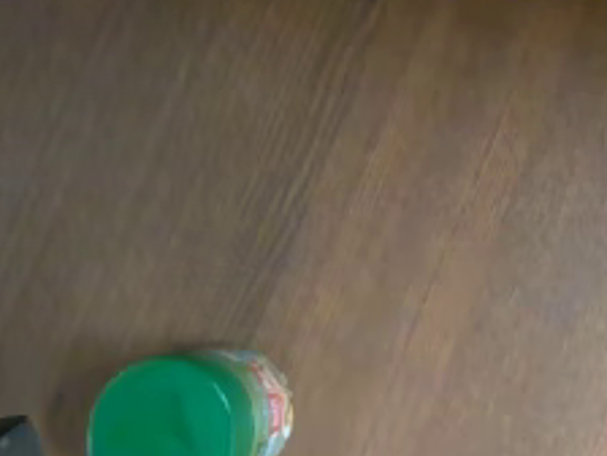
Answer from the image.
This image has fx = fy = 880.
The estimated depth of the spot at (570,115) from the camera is 444 mm.
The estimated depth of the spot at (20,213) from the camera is 532 mm.
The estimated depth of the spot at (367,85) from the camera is 477 mm.
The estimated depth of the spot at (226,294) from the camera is 493 mm.
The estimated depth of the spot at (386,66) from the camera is 475 mm.
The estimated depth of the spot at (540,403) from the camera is 441 mm.
